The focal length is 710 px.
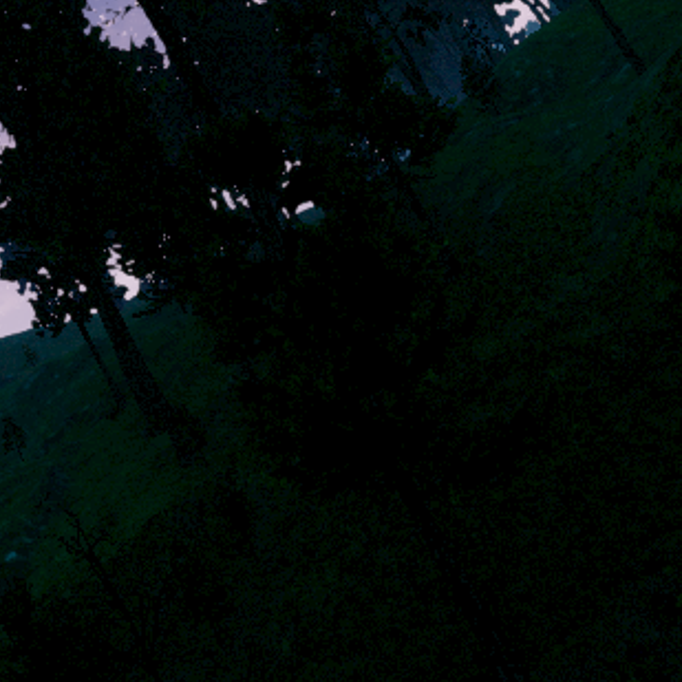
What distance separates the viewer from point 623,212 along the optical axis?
30.3 meters

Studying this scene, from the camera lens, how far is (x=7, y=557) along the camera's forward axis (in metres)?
39.4

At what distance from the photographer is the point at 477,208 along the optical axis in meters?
41.9

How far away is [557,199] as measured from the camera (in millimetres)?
37296

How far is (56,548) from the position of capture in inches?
1558

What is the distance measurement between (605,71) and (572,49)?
291 inches

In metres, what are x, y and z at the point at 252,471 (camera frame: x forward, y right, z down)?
(35.88, -4.48, 6.14)

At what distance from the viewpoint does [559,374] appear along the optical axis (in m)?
22.7

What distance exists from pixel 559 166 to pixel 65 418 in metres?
46.0

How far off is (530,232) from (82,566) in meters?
27.5

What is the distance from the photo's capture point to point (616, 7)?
213 ft

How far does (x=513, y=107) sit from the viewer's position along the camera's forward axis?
62.1 m

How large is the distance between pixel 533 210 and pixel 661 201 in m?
10.1

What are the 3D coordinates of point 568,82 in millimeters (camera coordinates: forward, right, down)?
(60176, 18581, -21558)

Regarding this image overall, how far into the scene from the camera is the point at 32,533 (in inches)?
1630

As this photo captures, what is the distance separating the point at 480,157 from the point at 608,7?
100 feet

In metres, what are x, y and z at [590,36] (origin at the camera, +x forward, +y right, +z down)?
(62.97, 21.53, -26.70)
